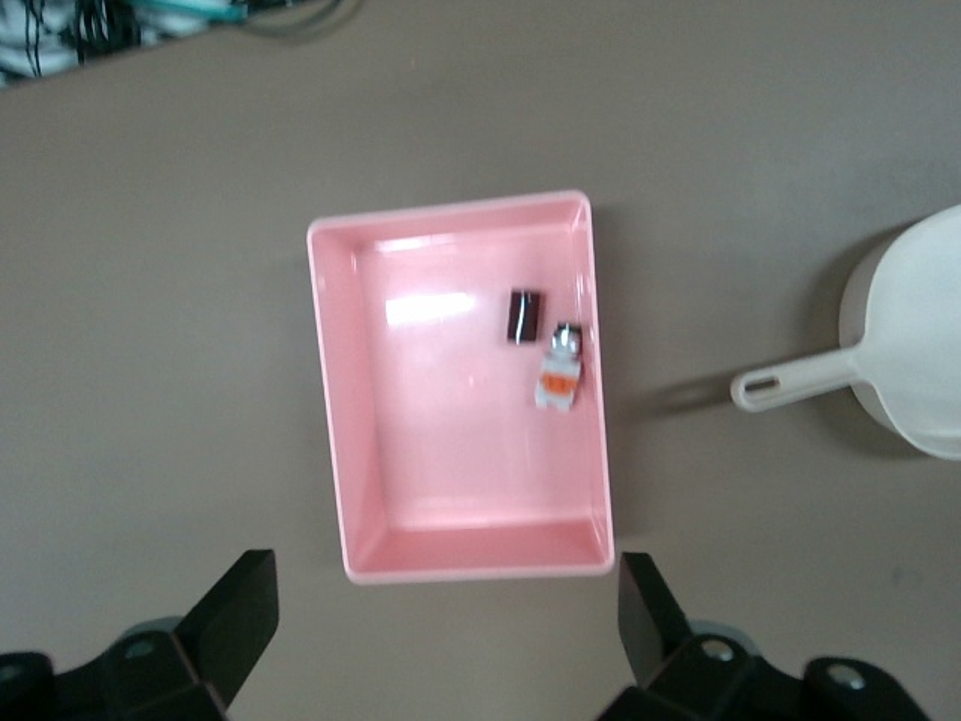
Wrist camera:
Query: Determine if the large pink rectangular plastic bin located at (337, 404) is positioned left of the end effector. Format: JSON
Result: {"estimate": true}
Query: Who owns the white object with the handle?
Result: Can't tell from the photo.
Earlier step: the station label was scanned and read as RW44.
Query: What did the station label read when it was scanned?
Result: The station label read RW44.
Query: Fingertips to the dark brown-black block located at (523, 316), what's the distance? Use cm. Format: JSON
Result: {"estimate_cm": 42}
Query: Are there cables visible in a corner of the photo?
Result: Yes, in the top left corner.
Query: How far does the TCP still need to travel forward to reach the level of the large pink rectangular plastic bin located at (337, 404)? Use cm. Format: JSON
Result: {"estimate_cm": 38}
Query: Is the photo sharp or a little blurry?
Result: The photo is a little soft and blurry.
